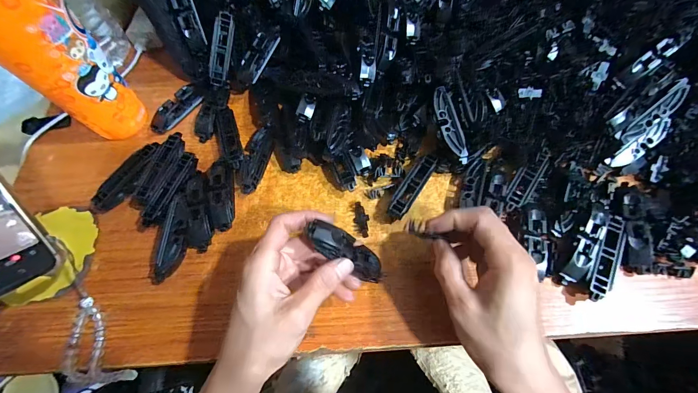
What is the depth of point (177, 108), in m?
0.349
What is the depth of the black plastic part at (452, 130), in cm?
30.1
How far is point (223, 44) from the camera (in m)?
0.340
